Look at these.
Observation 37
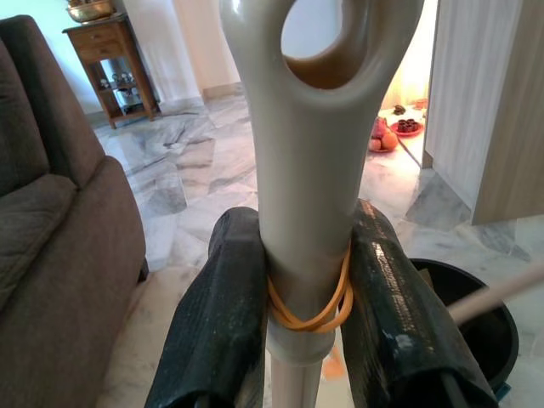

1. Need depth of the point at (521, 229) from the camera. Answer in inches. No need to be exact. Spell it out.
forty-five inches
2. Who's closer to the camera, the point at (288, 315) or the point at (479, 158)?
the point at (288, 315)
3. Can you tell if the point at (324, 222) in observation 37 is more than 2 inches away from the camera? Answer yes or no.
yes
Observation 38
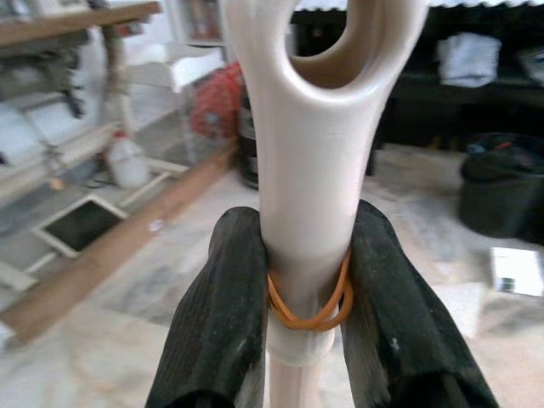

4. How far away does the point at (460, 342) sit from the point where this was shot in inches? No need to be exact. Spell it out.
three inches
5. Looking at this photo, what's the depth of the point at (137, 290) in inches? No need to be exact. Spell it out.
forty-one inches
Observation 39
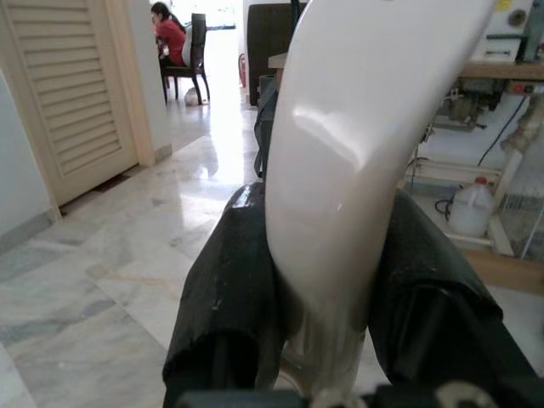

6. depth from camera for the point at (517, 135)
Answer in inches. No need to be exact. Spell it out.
fifty-one inches
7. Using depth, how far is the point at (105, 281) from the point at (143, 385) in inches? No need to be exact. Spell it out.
nineteen inches
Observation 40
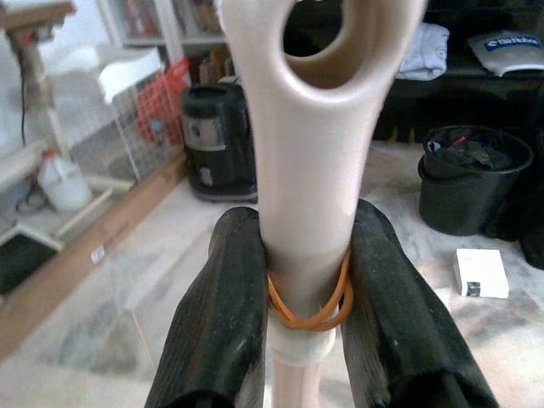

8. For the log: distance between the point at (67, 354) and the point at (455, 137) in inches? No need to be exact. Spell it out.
forty-nine inches
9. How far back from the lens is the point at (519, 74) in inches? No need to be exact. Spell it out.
thirty-seven inches
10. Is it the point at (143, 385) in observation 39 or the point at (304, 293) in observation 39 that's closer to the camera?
the point at (304, 293) in observation 39
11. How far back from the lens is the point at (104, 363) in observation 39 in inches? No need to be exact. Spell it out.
thirty-seven inches
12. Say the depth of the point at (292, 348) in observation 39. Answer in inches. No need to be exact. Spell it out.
three inches
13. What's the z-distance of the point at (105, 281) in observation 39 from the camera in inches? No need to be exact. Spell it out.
forty-nine inches
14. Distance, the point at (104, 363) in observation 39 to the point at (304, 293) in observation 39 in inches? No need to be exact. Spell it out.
forty-three inches
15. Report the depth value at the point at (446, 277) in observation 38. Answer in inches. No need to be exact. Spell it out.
forty inches
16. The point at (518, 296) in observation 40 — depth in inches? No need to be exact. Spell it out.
thirty-seven inches
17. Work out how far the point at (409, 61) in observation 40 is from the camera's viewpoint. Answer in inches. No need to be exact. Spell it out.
forty inches
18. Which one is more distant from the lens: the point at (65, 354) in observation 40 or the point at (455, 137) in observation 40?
the point at (455, 137) in observation 40
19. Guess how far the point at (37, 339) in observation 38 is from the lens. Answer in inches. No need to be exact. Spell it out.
thirty-seven inches
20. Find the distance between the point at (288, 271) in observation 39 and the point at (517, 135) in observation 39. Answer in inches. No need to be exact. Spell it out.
sixty-one inches
